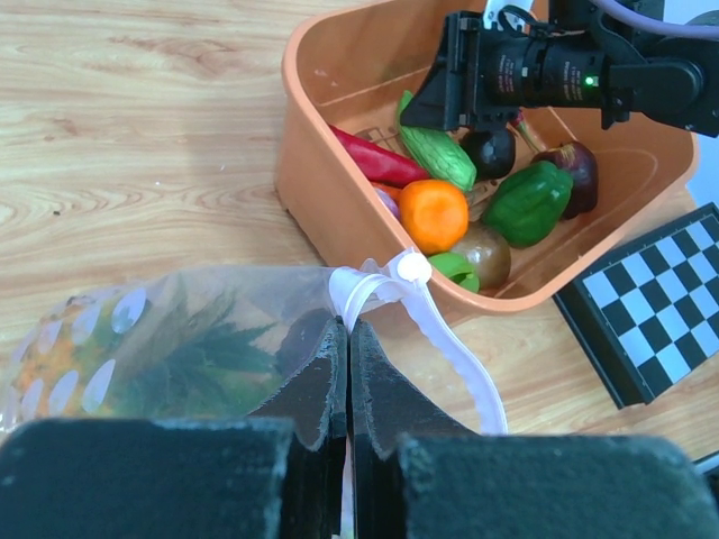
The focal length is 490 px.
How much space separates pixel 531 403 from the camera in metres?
0.497

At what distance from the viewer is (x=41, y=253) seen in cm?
40.0

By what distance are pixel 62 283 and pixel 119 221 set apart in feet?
0.236

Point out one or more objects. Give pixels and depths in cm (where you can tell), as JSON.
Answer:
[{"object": "pineapple", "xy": [138, 361]}, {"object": "zipper", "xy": [455, 343]}, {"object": "green pepper", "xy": [526, 202], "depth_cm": 48.9}]

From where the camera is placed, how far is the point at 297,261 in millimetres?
472

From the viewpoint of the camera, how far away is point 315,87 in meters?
0.442

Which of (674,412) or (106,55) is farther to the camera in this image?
(674,412)

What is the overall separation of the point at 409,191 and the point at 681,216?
0.425 meters

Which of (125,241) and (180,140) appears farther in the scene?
(180,140)

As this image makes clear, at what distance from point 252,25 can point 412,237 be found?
338mm

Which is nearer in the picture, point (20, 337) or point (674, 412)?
point (20, 337)

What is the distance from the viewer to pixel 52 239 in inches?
16.00

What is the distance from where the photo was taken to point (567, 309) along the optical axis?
550 millimetres

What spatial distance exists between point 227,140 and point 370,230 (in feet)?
0.764

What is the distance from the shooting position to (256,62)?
0.552 m

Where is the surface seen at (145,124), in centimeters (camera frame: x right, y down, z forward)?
(-21.2, -14.4, 47.7)

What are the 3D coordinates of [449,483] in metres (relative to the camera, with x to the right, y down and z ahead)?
(0.006, 0.014, 0.032)

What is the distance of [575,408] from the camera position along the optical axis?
0.513 metres
